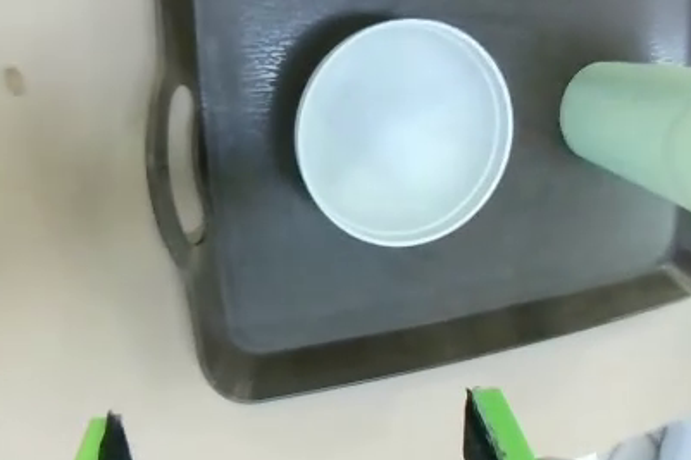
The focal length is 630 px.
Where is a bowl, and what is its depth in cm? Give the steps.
Location: (405, 133)
Edges: (404, 19), (404, 247)
Apparent span = 247 - 19 = 228 px
Real span: about 11.6 cm
Depth = focal length * real span / apparent span = 630 * 11.6 / 228 = 32.1 cm
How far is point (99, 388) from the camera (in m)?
0.355
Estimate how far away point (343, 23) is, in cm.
33.1
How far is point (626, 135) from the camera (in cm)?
31.8
